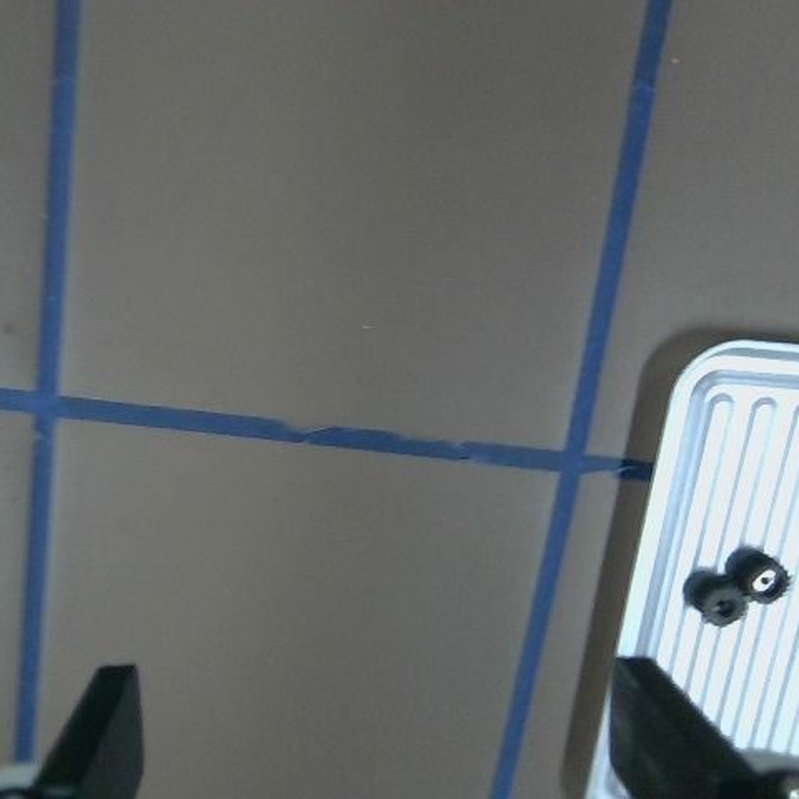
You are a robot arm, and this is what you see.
Relative to the hand, does the ribbed silver tray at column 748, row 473 fall on the left or right? Format: JSON

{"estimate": "right"}

How far forward, along the gripper's axis, is the ribbed silver tray from the tips of the jaws (centimeters)? Format: JSON

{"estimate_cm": 20.3}

